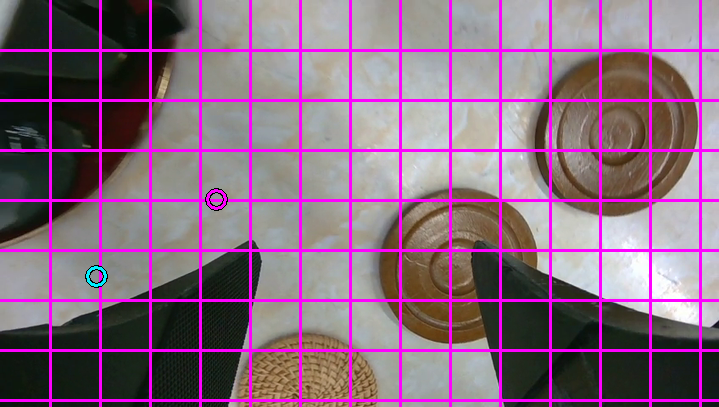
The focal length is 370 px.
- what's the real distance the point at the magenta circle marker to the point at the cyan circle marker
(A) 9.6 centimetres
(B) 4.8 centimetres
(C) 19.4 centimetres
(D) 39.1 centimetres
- A
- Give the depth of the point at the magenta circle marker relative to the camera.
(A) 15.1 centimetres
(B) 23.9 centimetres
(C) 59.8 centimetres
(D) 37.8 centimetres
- B
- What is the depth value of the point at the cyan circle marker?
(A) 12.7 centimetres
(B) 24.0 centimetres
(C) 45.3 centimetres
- B
